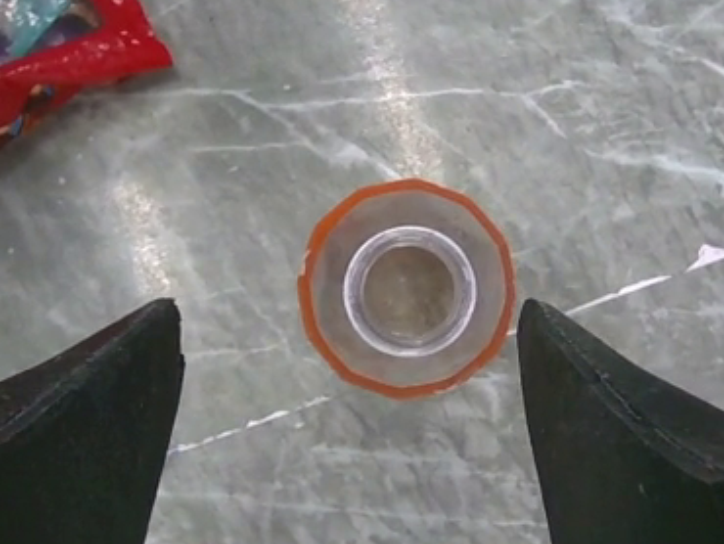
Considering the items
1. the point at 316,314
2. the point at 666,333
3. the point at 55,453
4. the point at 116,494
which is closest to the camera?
the point at 55,453

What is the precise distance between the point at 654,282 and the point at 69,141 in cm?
30.7

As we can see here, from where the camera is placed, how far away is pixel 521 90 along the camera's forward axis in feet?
1.27

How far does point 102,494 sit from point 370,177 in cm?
29.4

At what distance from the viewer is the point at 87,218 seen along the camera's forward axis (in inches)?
15.60

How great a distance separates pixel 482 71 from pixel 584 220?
0.300ft

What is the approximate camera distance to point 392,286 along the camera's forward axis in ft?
0.63

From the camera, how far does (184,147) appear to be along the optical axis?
1.293 feet

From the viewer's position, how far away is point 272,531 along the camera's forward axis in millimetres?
391

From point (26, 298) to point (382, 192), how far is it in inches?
10.02

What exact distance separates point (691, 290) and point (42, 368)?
0.34 m

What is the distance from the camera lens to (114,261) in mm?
395

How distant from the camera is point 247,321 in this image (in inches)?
15.43

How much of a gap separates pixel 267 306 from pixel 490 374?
11.7 cm

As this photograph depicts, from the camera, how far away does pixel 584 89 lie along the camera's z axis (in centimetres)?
38.5

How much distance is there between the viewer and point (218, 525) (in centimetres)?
39.2

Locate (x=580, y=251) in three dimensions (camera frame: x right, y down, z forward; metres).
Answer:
(0.110, -0.011, 0.385)

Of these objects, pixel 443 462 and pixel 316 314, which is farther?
pixel 443 462

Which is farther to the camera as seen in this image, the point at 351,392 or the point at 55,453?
the point at 351,392

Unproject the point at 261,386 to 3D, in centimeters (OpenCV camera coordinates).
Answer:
(-5.0, 5.7, 39.1)

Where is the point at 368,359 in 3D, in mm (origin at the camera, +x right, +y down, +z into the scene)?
(2, 23, 204)

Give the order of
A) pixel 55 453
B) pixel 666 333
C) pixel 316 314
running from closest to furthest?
pixel 55 453 < pixel 316 314 < pixel 666 333
